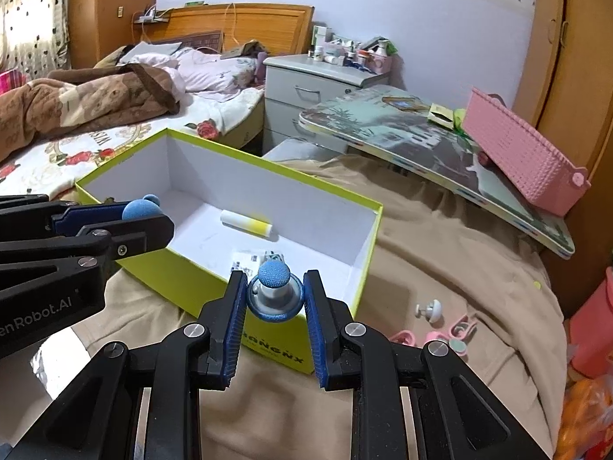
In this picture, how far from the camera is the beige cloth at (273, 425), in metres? Approximately 0.168 metres.
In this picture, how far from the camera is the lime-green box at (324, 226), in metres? Approximately 0.293 metres.
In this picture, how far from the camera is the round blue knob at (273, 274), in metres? Approximately 0.103 metres.
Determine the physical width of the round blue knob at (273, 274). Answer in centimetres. Approximately 1.3 centimetres.
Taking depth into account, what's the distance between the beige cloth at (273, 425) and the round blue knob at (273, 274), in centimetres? Approximately 16.3 centimetres.
